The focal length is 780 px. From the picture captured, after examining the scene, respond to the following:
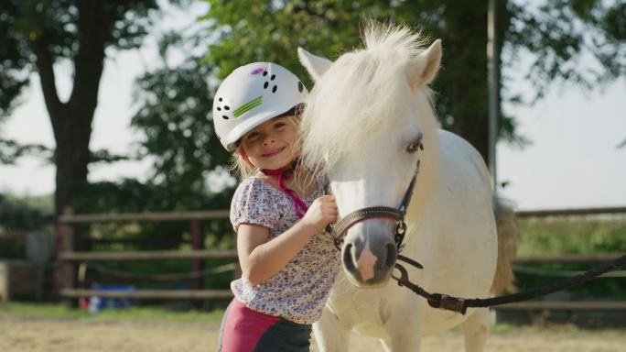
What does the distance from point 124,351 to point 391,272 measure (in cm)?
522

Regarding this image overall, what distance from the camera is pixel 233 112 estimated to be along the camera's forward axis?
2.35 metres

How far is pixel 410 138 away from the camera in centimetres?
226

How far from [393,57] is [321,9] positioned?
29.6ft

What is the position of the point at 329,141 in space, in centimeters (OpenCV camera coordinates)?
(5, -10, 220)

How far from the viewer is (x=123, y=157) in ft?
51.5

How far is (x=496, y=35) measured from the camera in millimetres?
9766

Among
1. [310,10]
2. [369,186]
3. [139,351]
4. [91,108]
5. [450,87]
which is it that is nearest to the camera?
[369,186]

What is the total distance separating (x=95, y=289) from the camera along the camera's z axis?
1146 centimetres

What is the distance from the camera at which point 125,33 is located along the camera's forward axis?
17.3m

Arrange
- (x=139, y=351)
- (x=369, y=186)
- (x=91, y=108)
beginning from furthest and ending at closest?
(x=91, y=108) > (x=139, y=351) > (x=369, y=186)

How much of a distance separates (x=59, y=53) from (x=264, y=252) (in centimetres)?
1626

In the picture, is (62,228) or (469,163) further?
(62,228)

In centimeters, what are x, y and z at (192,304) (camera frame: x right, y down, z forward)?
(-170, 181, 1093)

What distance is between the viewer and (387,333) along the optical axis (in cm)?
296

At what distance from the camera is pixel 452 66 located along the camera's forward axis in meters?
9.74

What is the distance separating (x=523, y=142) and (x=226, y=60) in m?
6.05

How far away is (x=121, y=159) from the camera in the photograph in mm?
15758

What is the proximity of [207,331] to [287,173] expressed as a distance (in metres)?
6.13

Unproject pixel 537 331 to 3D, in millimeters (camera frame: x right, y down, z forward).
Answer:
(2328, 1607, 8031)

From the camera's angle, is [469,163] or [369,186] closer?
[369,186]

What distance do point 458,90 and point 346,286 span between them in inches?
303

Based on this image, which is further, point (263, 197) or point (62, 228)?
point (62, 228)
